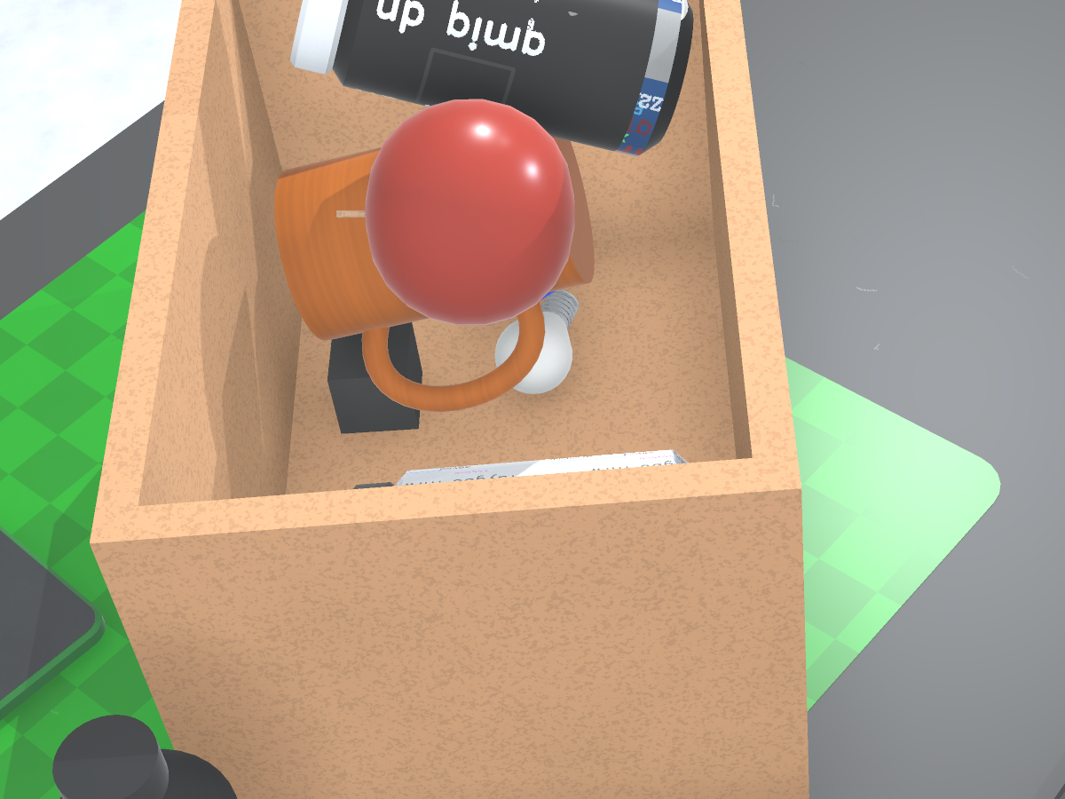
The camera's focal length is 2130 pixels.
Operator: Measure how far the spot at pixel [98, 398] and the cube at [360, 390] are from each other. Answer in inches.
Robot: Roughly 5 inches.
Operator: Can you tell how far the spot at pixel [445, 751] is from the camera in inches?
Robot: That's 27 inches.
Operator: How much depth separates the spot at pixel [108, 769] from the bulb at [553, 347] in inches?
Robot: By about 9 inches.
